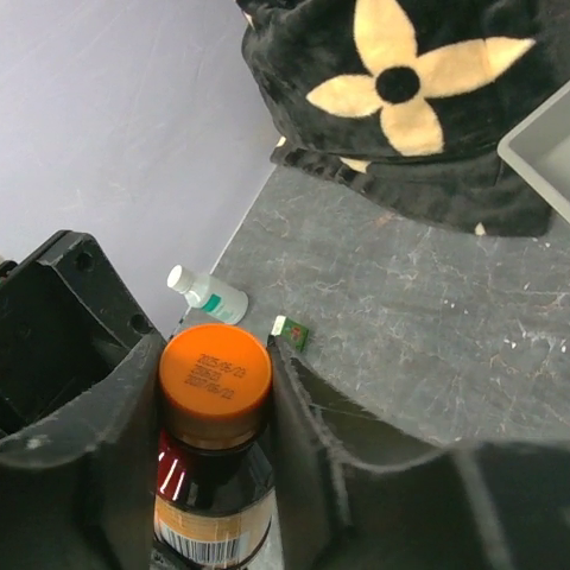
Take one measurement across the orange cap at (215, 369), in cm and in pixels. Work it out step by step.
Actual size ≈ 3.0 cm
Edge pixels: (215, 324), (215, 449)
Size in the image = 449 - 324 = 125 px
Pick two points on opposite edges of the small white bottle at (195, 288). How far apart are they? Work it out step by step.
Actual size ≈ 10.5 cm
Edge pixels: (168, 275), (244, 312)
Size in the image = sqrt((244 - 168)^2 + (312 - 275)^2) = 85 px
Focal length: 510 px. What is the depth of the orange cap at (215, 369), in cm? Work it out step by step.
Distance from the camera = focal length * actual size / size in the image = 510 * 3.0 / 125 = 12.2 cm
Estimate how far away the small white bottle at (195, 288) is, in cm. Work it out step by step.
Distance from the camera = focal length * actual size / size in the image = 510 * 10.5 / 85 = 63.0 cm
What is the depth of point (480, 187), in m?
0.406
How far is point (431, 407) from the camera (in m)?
0.376
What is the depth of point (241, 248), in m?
0.718
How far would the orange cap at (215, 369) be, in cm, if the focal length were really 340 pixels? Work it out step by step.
Distance from the camera = focal length * actual size / size in the image = 340 * 3.0 / 125 = 8.2 cm
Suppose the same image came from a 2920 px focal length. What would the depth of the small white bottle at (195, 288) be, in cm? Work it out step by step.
Distance from the camera = focal length * actual size / size in the image = 2920 * 10.5 / 85 = 360.7 cm
